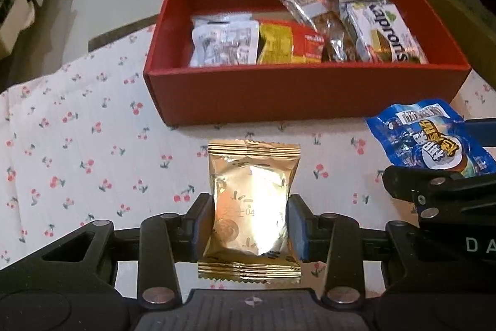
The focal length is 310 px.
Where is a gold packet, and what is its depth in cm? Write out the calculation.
Pixel: (250, 175)
Edge pixels: (248, 280), (256, 141)
Apparent size = sqrt((256 - 248)^2 + (280 - 141)^2) = 139 px
True size ≈ 7.2 cm
Distance from the camera = focal length * true size / apparent size = 310 * 7.2 / 139 = 16.1 cm
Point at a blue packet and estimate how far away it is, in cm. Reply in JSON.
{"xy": [427, 135], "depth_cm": 16.8}
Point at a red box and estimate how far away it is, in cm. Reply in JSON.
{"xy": [187, 95], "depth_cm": 24.7}
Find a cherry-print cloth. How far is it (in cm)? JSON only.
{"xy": [73, 147], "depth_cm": 27.0}
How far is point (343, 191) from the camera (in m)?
0.24
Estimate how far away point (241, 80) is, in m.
0.23
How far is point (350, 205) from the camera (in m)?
0.24
